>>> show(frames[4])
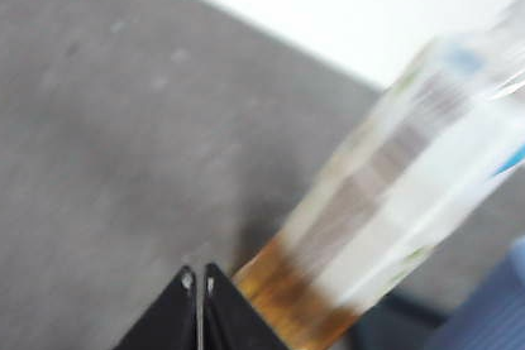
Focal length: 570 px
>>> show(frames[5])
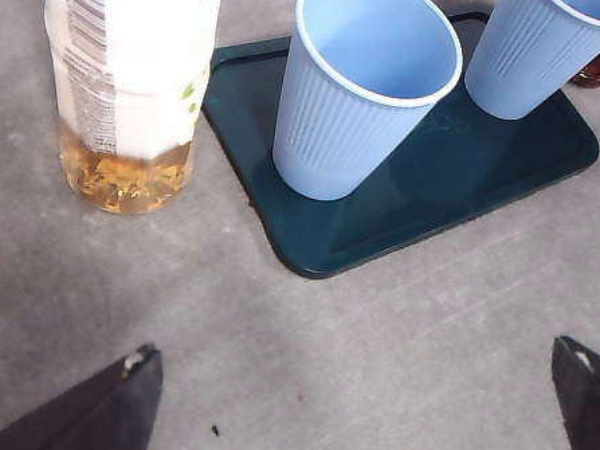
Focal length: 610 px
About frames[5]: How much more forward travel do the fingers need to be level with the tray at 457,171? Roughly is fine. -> Approximately 292 millimetres.
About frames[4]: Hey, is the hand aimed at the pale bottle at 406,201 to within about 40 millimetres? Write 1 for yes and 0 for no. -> 0
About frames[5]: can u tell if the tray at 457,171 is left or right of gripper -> The tray at 457,171? right.
